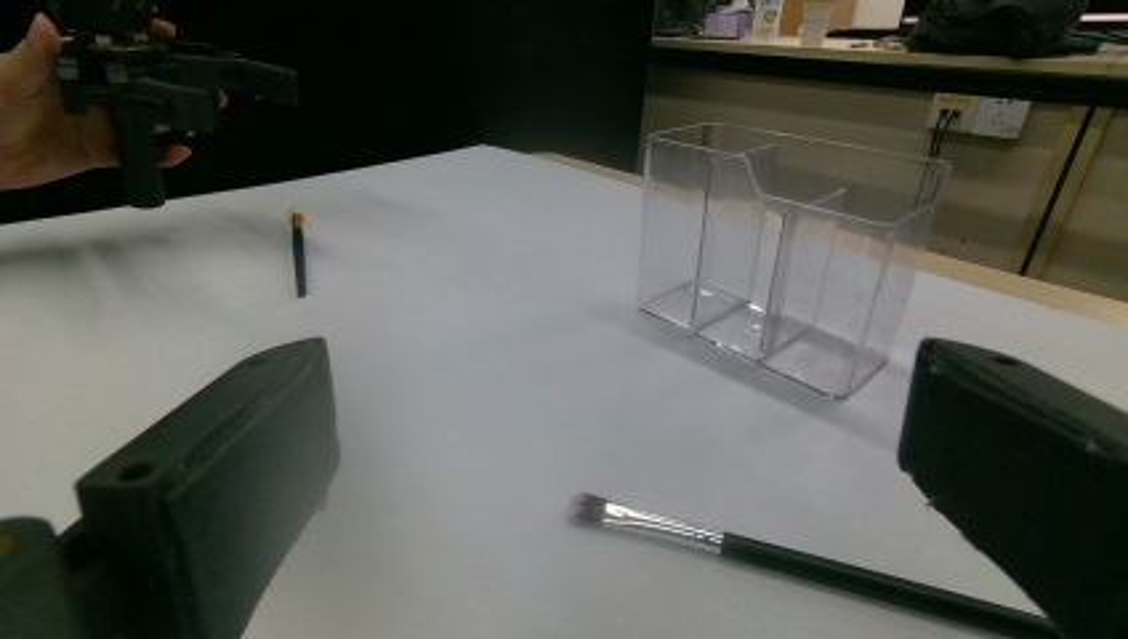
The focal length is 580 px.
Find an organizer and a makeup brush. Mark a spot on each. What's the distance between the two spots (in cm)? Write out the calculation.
Organizer: at (788, 216), depth ≈ 24.7 cm
Makeup brush: at (594, 512), depth ≈ 20.2 cm
Offset in the image plane ≈ 14.0 cm
Depth offset = 24.7 - 20.2 = 4.5 cm
Distance = √(offset in the image plane² + depth offset²) = √(14.0² + 4.5²) = 14.7 cm
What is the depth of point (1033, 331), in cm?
31.5
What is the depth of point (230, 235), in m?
0.446
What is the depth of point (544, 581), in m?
0.179
